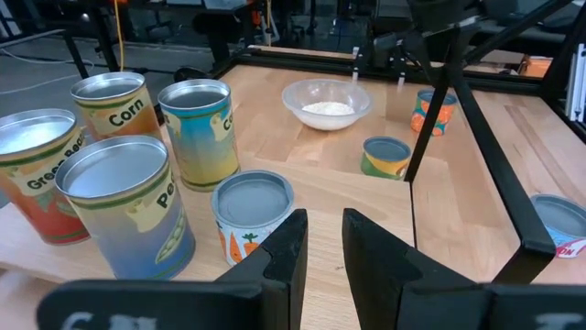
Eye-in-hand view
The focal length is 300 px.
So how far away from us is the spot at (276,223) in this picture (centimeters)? 21.0 centimeters
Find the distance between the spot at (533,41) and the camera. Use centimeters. 81.5 centimeters
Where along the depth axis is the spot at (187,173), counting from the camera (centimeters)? 30.6 centimeters
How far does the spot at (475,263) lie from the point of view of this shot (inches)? 11.9 inches
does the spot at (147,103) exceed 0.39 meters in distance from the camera no
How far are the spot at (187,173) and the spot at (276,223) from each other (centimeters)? 14.2 centimeters
